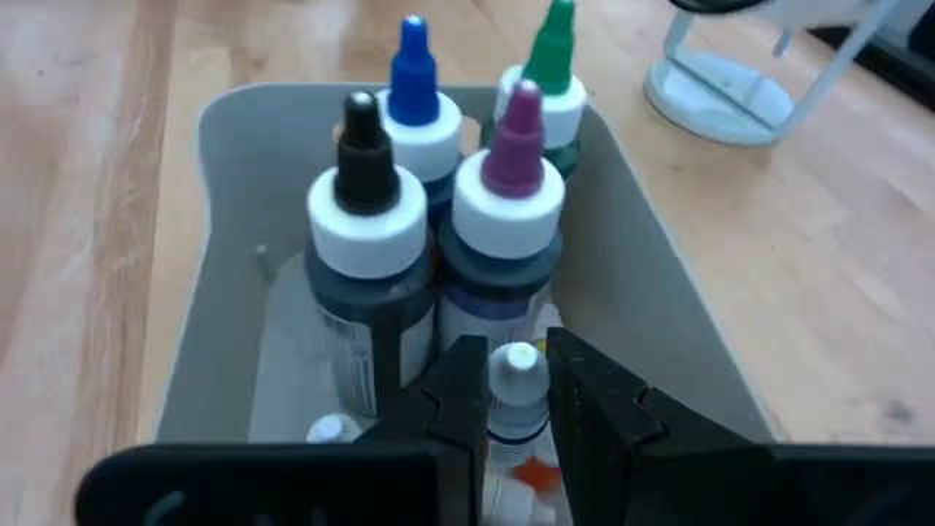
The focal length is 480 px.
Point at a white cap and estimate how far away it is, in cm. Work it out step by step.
Location: (368, 246)
Opposite edges: (310, 223), (426, 221)
Apparent span = sqrt((426 - 310)**2 + (223 - 221)**2) = 116 px
Real span ~ 2.6 cm
Depth = focal length * real span / apparent span = 480 * 2.6 / 116 = 10.8 cm
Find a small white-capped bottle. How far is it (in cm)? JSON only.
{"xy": [517, 415], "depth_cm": 9.9}
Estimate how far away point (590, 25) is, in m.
0.403
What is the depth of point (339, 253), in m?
0.106
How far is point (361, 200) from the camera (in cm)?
10.2
